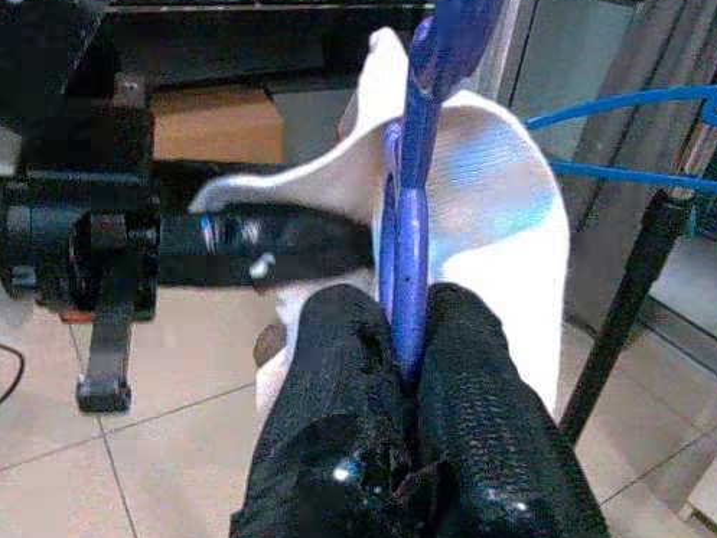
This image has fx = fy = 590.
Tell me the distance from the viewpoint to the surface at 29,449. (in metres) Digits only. 0.934
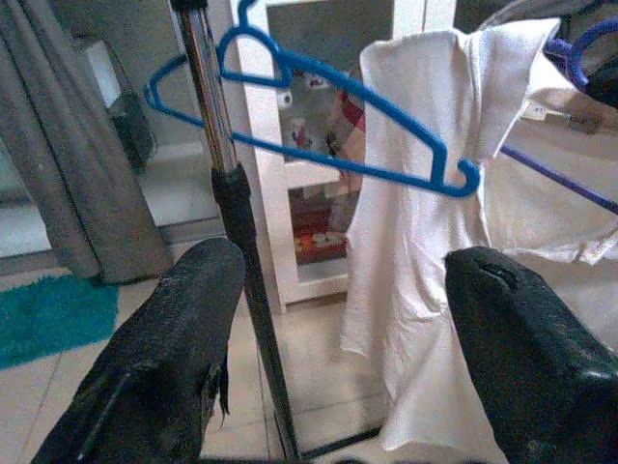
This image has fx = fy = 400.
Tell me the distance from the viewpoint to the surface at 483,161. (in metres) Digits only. 0.356
